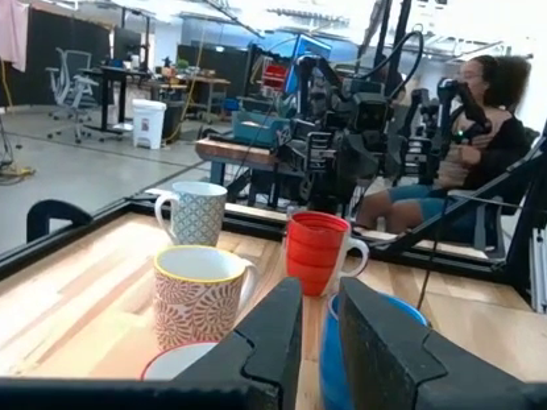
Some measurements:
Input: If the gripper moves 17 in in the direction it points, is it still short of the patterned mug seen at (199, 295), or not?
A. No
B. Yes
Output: A
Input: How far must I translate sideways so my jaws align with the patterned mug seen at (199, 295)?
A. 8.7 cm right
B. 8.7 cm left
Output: B
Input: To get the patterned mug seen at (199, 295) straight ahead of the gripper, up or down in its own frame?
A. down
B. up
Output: A
